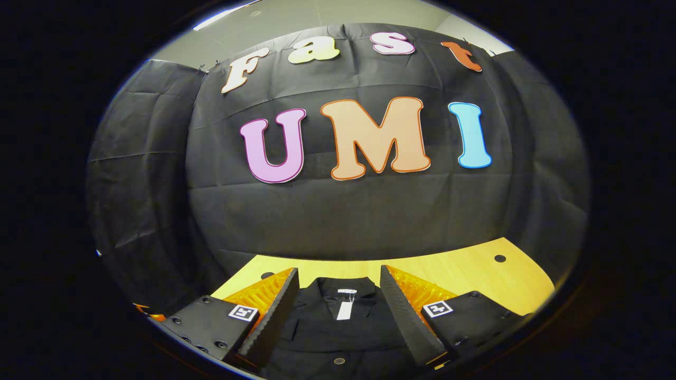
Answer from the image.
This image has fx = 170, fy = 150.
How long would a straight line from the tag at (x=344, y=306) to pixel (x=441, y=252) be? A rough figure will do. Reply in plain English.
Roughly 46 cm.
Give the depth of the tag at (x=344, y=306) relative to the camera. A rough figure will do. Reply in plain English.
Its depth is about 38 cm.
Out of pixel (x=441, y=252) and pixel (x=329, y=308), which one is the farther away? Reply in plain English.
Pixel (x=441, y=252) is the farther one.
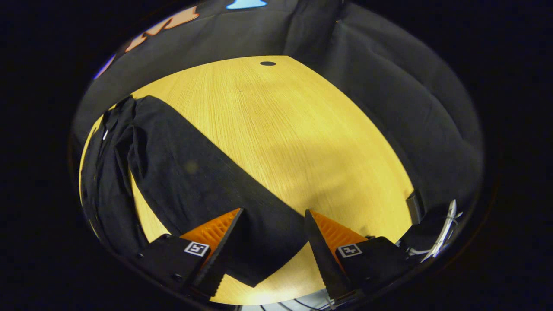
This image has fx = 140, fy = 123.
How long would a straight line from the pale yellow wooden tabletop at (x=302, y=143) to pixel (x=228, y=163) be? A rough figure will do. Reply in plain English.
Roughly 11 cm.
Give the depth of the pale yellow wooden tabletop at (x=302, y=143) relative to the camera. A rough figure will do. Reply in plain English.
Its depth is about 21 cm.
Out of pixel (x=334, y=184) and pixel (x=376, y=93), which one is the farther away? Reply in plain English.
Pixel (x=376, y=93) is the farther one.
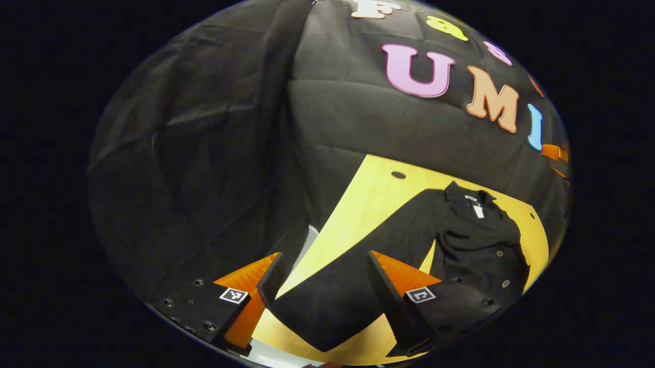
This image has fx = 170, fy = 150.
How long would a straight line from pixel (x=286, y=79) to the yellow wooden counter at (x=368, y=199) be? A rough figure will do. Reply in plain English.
Roughly 69 cm.
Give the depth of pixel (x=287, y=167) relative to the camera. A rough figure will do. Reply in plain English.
Its depth is about 76 cm.
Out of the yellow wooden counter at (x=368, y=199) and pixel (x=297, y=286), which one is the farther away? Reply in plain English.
The yellow wooden counter at (x=368, y=199) is the farther one.
